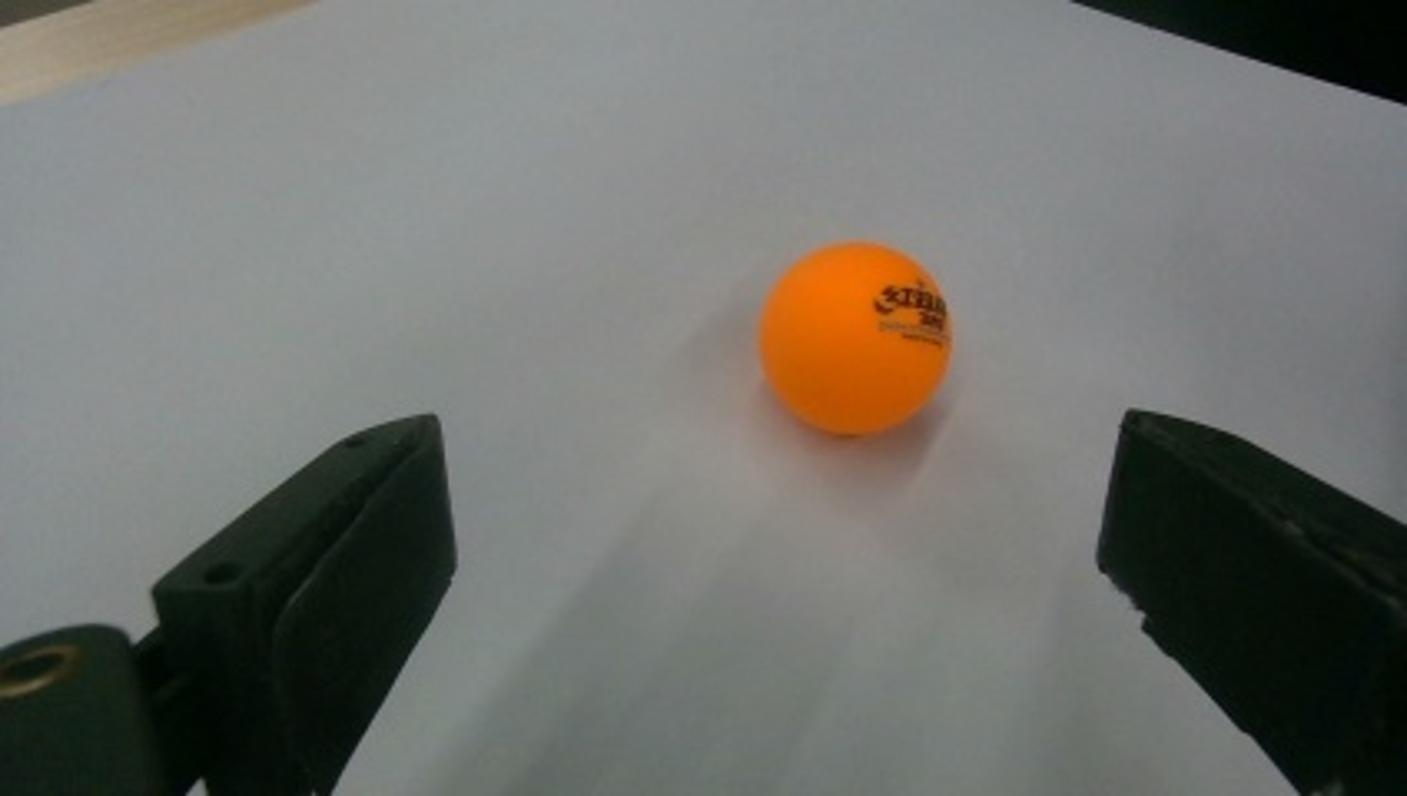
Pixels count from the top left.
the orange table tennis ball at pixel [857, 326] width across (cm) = 3.7
